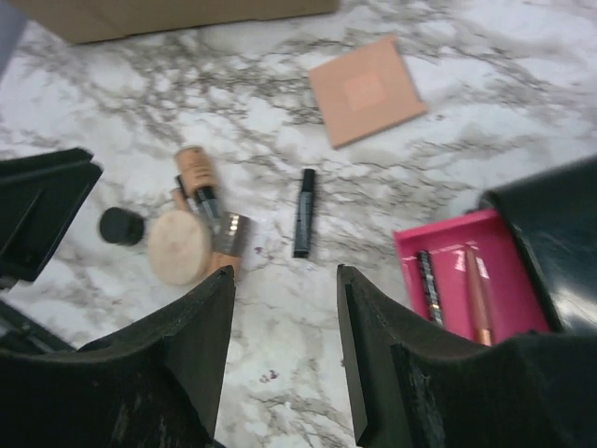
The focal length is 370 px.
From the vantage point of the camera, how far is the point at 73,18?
471 mm

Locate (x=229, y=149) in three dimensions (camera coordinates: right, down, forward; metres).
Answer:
(-0.089, -0.094, 0.449)

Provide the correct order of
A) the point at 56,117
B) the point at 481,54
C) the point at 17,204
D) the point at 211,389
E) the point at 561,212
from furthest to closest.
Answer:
the point at 56,117 → the point at 481,54 → the point at 17,204 → the point at 561,212 → the point at 211,389

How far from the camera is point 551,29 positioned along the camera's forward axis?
0.374 m

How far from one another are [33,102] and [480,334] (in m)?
0.664

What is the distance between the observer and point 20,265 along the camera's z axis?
23.1cm

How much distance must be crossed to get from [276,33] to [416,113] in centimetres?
20.9

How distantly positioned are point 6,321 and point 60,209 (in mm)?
367

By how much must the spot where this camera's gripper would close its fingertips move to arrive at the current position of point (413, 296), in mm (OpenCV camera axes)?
(76, 24, 80)

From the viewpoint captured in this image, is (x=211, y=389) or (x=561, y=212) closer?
(x=211, y=389)

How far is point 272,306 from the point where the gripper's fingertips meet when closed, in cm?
26.6

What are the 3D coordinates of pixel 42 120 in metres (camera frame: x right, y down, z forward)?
(-0.386, -0.158, 0.538)

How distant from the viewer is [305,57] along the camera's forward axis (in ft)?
1.449

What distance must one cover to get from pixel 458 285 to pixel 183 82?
0.425 m

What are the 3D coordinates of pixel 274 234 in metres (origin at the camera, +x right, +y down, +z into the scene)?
(-0.030, 0.009, 0.417)

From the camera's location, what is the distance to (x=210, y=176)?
42.1 cm

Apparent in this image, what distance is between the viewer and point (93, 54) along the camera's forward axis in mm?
532

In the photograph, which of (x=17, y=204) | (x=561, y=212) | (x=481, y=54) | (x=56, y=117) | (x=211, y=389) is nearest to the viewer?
(x=211, y=389)

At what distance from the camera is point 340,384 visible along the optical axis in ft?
1.229

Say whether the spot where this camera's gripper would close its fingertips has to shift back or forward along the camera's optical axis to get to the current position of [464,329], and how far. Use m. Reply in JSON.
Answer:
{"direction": "forward", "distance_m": 0.082}

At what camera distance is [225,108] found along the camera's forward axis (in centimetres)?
46.0

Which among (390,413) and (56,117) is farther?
(56,117)

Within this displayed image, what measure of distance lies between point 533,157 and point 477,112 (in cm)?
7.2

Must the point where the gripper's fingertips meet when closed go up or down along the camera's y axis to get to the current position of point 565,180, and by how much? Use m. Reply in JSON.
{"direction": "up", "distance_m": 0.044}

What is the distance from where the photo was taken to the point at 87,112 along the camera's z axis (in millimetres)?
518

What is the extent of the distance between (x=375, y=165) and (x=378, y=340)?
1.115 ft
